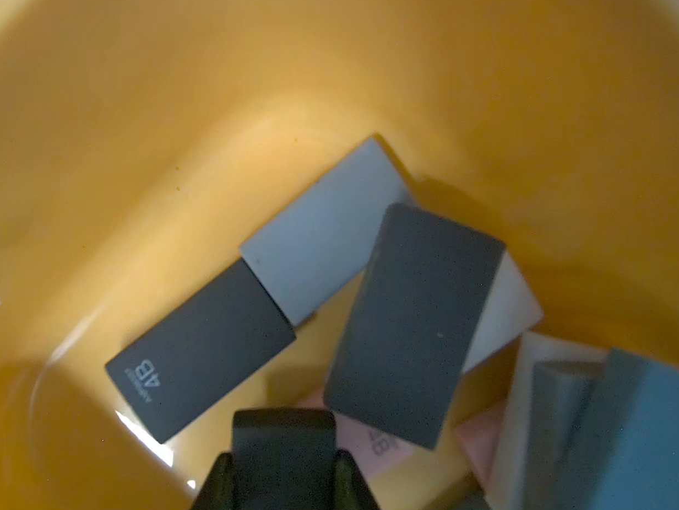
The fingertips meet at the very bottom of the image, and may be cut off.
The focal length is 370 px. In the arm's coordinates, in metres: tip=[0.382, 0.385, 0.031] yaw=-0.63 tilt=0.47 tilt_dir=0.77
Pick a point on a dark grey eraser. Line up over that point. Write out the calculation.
Dark grey eraser: pixel (189, 360)
Spot straight below the gripper: (287, 476)
Error right in the picture ≈ -0.025 m
Error up in the picture ≈ 0.028 m
Picture right, in the arm's axes = (cos(yaw), sin(yaw)) = (cos(-0.63), sin(-0.63)) = (0.808, -0.589)
Picture up, in the arm's axes = (-sin(yaw), cos(yaw)) = (0.589, 0.808)
Move = error right × picture right + error up × picture up = -0.025 × (0.808, -0.589) + 0.028 × (0.589, 0.808) = (-0.004, 0.037) m
Goal = tip + move = (0.382, 0.385) + (-0.004, 0.037) = (0.378, 0.422) m
Distance to move = √((-0.004)² + 0.037²) = 0.037 m
Already lined up (within 0.02 m)? 0.037 ≥ 0.02, so no
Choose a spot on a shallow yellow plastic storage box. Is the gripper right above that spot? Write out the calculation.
Shallow yellow plastic storage box: pixel (2, 264)
Spot straight below the gripper: (287, 476)
Error right in the picture ≈ -0.054 m
Error up in the picture ≈ 0.051 m
Picture right, in the arm's axes = (cos(yaw), sin(yaw)) = (cos(-0.63), sin(-0.63)) = (0.808, -0.589)
Picture up, in the arm's axes = (-sin(yaw), cos(yaw)) = (0.589, 0.808)
Move = error right × picture right + error up × picture up = -0.054 × (0.808, -0.589) + 0.051 × (0.589, 0.808) = (-0.014, 0.073) m
Goal = tip + move = (0.382, 0.385) + (-0.014, 0.073) = (0.368, 0.458) m
Distance to move = √((-0.014)² + 0.073²) = 0.074 m
Lined up (within 0.02 m)? 0.074 ≥ 0.02, so no
